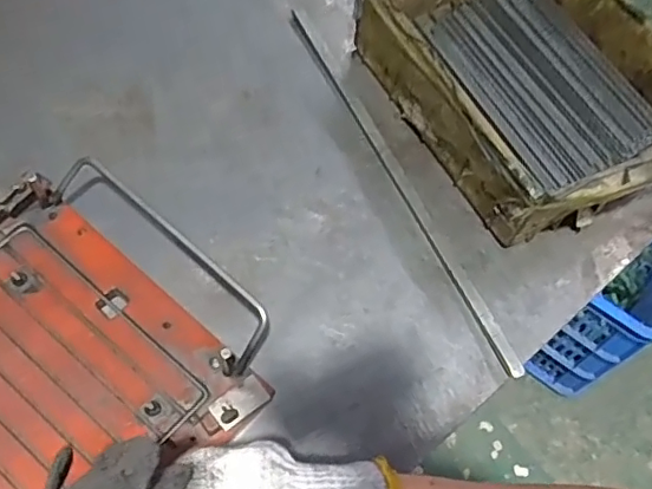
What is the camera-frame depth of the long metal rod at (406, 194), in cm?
51.8
